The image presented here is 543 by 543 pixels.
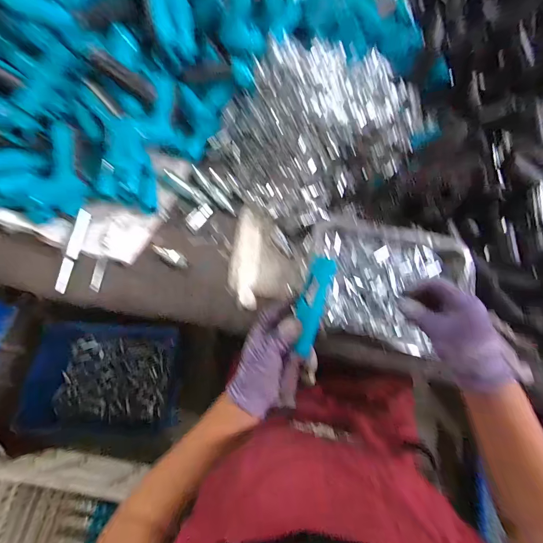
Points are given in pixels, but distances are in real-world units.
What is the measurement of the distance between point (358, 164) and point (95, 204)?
0.466 meters

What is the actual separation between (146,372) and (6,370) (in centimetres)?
36.5

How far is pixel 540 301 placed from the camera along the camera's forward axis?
447mm

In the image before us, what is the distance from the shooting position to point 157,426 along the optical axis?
2.778ft

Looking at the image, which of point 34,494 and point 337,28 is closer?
point 337,28

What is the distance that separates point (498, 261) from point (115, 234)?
2.111 ft

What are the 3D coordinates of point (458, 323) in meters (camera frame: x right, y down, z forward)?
(0.193, 0.054, 0.295)

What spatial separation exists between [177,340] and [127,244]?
0.546m

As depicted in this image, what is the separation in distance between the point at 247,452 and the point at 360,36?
0.724 metres

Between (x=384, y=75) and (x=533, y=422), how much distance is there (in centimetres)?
58.9

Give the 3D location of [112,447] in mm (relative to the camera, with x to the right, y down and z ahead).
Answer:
(-454, 502, 814)

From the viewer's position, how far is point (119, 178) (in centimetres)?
46.5

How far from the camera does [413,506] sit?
23.3 centimetres

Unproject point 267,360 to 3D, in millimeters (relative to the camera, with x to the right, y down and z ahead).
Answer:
(-4, 100, 320)

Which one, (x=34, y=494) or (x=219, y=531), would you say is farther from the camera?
(x=34, y=494)

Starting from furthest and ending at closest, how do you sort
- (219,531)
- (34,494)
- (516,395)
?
(34,494) > (516,395) > (219,531)

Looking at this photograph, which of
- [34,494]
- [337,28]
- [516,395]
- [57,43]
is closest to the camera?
[516,395]

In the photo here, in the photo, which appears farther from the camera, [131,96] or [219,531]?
[131,96]

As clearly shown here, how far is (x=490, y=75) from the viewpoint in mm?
519

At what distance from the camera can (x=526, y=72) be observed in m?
0.475

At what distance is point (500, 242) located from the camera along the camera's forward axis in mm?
471

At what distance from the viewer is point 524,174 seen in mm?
462

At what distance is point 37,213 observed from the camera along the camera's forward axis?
448mm
